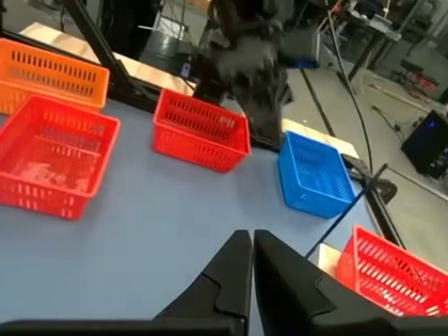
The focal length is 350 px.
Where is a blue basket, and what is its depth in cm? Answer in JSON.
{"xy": [315, 177], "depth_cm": 64.9}
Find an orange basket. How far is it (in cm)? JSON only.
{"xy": [20, 70], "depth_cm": 50.2}
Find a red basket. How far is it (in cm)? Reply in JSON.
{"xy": [42, 160], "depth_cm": 42.8}
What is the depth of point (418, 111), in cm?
410.2
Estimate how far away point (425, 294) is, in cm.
42.9
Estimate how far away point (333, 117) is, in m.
3.041
